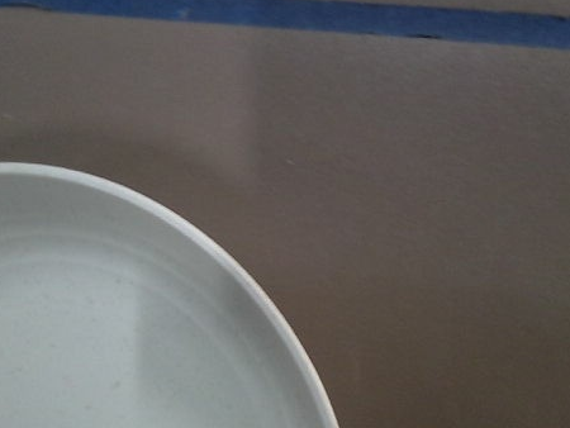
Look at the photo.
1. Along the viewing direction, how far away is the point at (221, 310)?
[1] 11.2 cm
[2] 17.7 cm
2
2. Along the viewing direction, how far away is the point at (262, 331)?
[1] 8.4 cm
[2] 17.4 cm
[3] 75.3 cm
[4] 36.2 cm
2
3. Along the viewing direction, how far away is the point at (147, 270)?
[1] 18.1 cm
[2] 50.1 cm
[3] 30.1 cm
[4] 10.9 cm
1
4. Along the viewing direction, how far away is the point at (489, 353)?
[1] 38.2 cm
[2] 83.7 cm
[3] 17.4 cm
3
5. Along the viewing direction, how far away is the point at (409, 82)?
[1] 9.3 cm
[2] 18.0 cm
2
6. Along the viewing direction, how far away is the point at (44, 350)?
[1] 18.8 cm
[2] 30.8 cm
1
